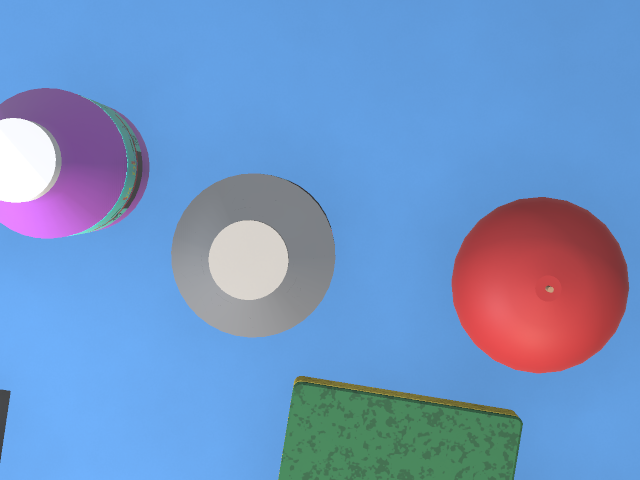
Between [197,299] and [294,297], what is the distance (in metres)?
0.040

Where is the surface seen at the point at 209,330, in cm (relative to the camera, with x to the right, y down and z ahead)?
(-5.1, 4.2, 100.3)

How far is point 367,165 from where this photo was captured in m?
1.001

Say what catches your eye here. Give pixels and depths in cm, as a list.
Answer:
- bottle (67, 164): 80.5 cm

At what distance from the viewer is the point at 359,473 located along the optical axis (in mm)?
969

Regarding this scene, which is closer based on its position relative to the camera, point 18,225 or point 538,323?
point 18,225

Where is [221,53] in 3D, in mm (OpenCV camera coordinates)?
(-45, -86, 1000)

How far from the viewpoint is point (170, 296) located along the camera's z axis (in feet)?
3.290

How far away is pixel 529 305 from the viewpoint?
3.055 feet

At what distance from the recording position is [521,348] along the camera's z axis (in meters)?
0.941

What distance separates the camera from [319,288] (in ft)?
2.839

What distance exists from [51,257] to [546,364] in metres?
0.234

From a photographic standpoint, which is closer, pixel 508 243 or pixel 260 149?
pixel 508 243

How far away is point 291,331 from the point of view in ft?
3.291

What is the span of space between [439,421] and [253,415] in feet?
0.300

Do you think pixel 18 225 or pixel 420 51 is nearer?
pixel 18 225

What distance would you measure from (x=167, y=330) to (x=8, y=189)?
24.3 centimetres

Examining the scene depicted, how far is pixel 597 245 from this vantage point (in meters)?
0.940
